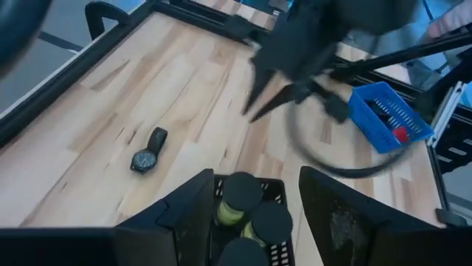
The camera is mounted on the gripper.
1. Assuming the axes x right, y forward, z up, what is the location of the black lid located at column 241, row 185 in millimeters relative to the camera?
[5, 276, -58]
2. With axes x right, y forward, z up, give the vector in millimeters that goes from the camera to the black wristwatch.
[-140, 360, -34]
